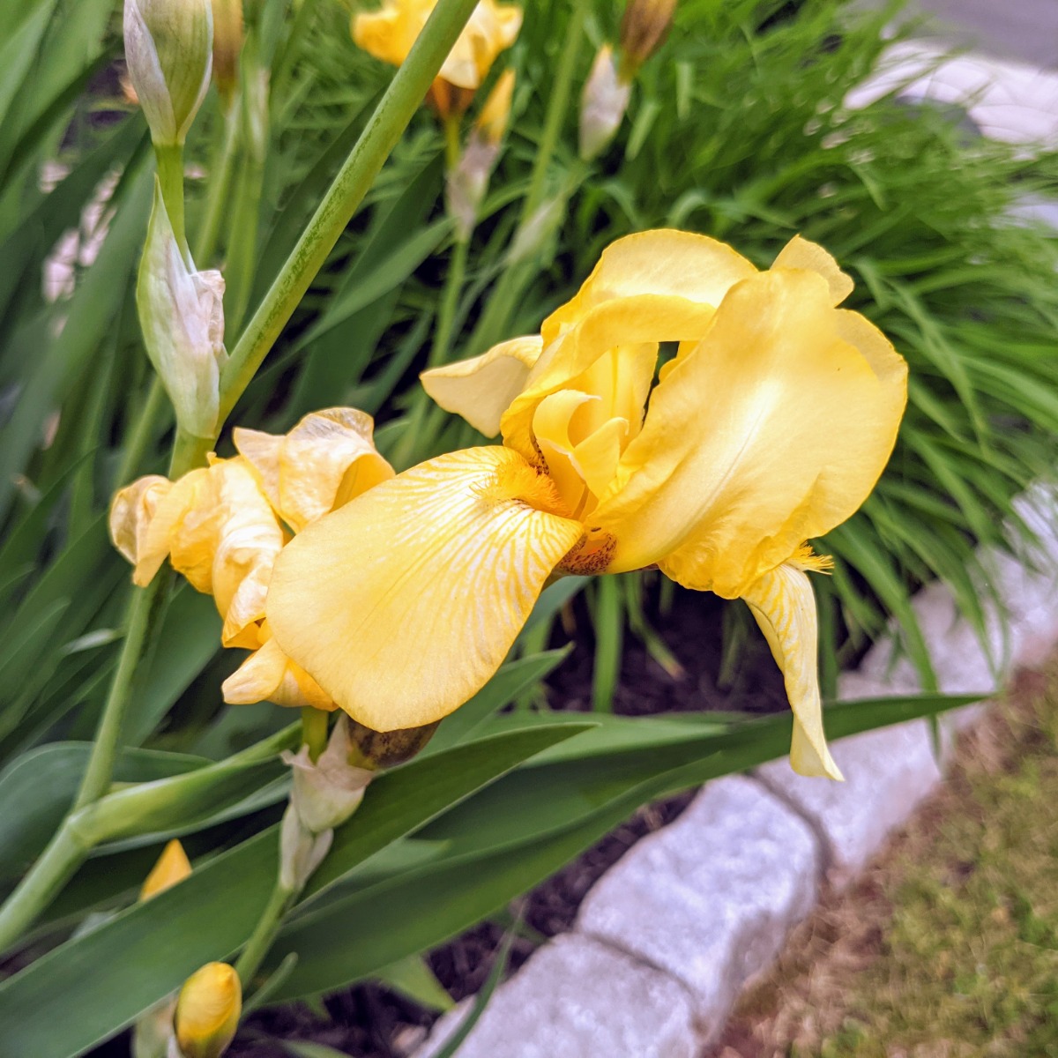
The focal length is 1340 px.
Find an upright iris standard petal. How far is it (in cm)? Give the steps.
Pixel: (757, 438)
Endpoints: (634, 568), (856, 317)
Size in the image = √((856 - 634)² + (568 - 317)²) = 335 px
Actual size ≈ 6.3 cm
Depth = focal length × actual size / size in the image = 1340 × 6.3 / 335 = 25.2 cm
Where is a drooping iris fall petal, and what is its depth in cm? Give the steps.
Pixel: (420, 585)
Endpoints: (310, 672), (547, 481)
Size in the image = √((547 - 310)² + (672 - 481)²) = 304 px
Actual size ≈ 5.5 cm
Depth = focal length × actual size / size in the image = 1340 × 5.5 / 304 = 24.2 cm
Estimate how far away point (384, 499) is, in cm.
25.2
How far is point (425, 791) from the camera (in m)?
0.351
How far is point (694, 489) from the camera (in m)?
0.257
